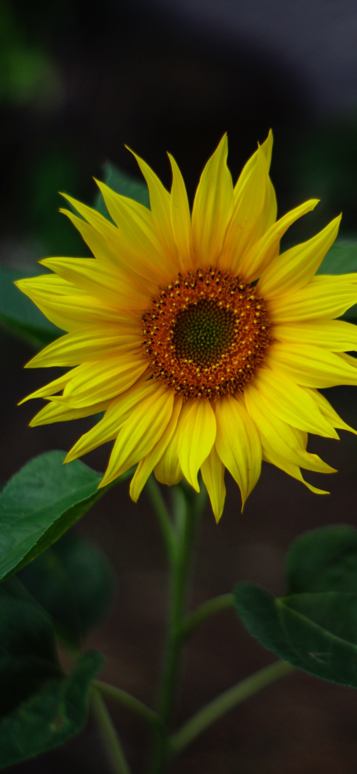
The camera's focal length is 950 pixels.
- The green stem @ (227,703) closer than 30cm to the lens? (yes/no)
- No
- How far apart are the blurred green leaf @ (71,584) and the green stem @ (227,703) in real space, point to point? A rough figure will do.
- approx 11cm
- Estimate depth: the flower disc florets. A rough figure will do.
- 40cm from the camera.
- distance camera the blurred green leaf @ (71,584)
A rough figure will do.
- 51cm from the camera.
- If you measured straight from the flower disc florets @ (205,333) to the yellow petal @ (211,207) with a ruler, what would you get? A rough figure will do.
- That's roughly 6cm.
